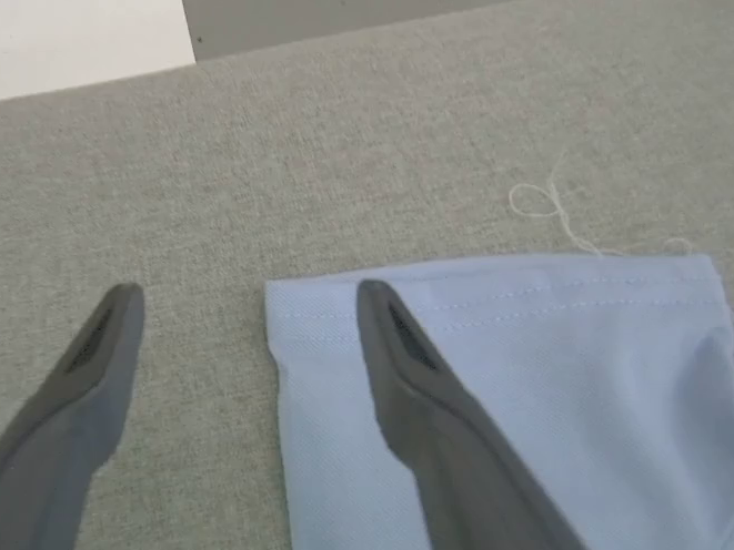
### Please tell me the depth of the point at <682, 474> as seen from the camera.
171 millimeters.

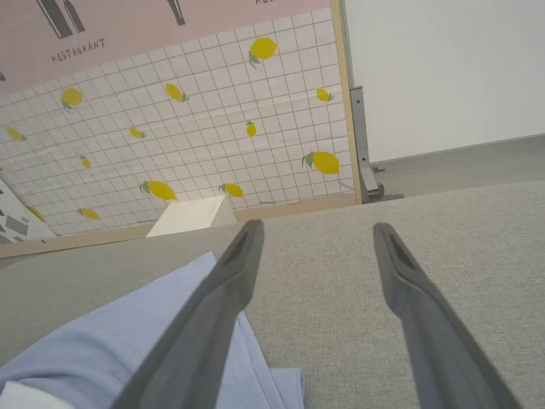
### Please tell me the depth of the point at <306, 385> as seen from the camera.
224 millimeters.

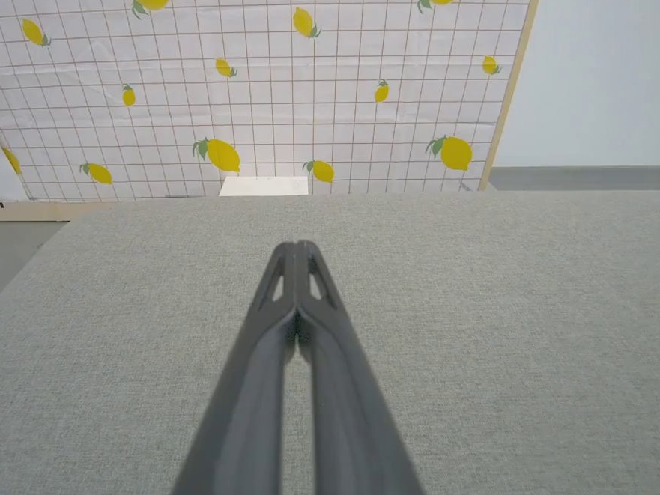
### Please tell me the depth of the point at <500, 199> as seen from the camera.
425 millimeters.

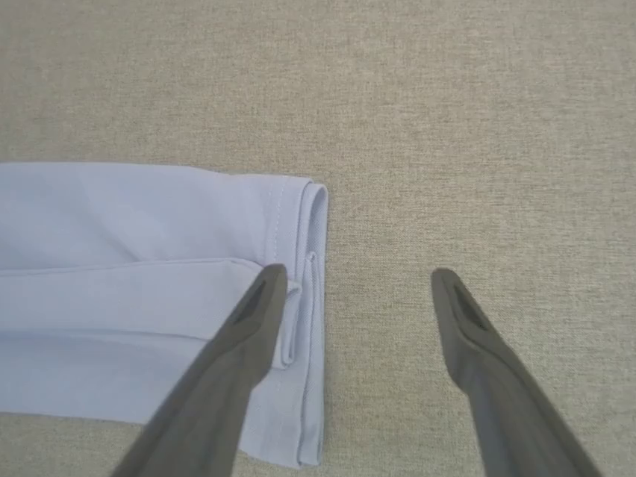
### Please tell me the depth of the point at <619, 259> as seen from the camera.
158 millimeters.

